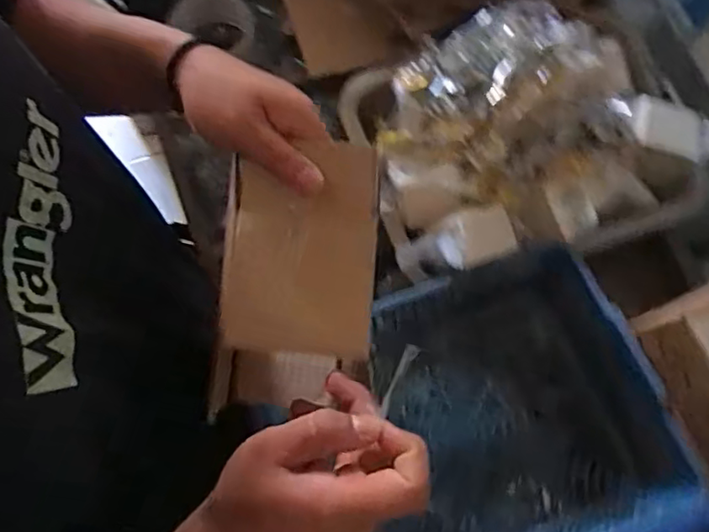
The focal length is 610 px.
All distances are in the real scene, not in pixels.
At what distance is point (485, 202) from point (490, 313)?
11.8cm

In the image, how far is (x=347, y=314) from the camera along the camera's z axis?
0.340m

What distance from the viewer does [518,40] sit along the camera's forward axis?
1.800ft

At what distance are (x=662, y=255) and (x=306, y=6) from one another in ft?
1.473

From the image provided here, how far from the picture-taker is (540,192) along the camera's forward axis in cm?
52.4

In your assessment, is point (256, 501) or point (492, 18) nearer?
point (256, 501)

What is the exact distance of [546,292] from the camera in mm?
565

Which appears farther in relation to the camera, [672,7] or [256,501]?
[672,7]

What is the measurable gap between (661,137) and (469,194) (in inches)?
7.47

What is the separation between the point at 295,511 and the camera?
27.6 cm

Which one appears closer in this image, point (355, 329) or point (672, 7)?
point (355, 329)

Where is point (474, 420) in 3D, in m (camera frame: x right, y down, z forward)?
(0.111, 0.142, 0.573)

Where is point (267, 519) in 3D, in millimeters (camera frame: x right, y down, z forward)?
(-40, 115, 281)

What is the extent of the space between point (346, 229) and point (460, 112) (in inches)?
8.89

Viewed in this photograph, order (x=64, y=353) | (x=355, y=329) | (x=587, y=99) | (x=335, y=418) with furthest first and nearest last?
1. (x=587, y=99)
2. (x=355, y=329)
3. (x=335, y=418)
4. (x=64, y=353)

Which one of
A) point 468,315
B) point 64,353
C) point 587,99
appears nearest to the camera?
point 64,353

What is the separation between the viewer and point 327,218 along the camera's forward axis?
0.347 m

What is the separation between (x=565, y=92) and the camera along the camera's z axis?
54.5 centimetres

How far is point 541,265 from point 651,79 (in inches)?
9.90

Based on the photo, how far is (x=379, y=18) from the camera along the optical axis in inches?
24.91

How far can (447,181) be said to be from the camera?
1.777 feet

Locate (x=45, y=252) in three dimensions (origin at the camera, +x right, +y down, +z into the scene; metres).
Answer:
(-0.138, -0.006, 0.270)

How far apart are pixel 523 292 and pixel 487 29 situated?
0.790ft
